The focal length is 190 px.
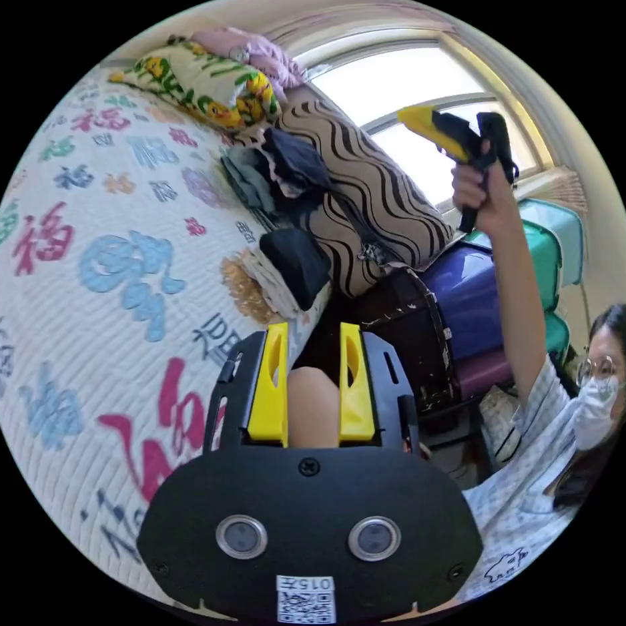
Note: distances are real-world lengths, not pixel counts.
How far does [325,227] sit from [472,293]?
29.72 inches

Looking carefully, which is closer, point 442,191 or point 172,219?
point 172,219

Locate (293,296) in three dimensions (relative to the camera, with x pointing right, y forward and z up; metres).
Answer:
(-0.050, 0.475, 0.042)

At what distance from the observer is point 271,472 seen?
0.042 metres

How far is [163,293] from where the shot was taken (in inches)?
9.68

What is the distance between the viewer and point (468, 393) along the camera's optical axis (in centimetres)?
69.6

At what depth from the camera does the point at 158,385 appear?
0.613 ft

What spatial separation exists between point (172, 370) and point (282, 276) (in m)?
0.323

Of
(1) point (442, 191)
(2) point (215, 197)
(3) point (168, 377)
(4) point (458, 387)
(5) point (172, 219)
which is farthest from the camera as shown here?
(1) point (442, 191)

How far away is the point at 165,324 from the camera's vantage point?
0.232m

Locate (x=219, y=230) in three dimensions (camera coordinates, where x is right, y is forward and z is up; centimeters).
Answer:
(-23.7, 41.7, 21.0)

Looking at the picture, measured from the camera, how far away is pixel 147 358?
0.189m

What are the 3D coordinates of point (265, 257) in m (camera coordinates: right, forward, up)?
(-0.118, 0.445, 0.138)

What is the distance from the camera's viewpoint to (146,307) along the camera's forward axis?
212mm

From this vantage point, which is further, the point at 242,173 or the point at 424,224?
the point at 424,224

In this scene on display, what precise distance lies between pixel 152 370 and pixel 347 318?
0.848 meters

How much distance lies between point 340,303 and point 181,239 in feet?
2.742

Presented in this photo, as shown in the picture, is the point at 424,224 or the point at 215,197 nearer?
the point at 215,197

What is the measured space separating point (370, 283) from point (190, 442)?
99.0 centimetres

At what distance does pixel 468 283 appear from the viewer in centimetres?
62.2

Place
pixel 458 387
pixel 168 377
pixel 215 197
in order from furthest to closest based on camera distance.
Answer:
pixel 458 387
pixel 215 197
pixel 168 377

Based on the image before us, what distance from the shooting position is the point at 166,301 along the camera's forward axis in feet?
0.808

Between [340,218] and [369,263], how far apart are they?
28.4cm
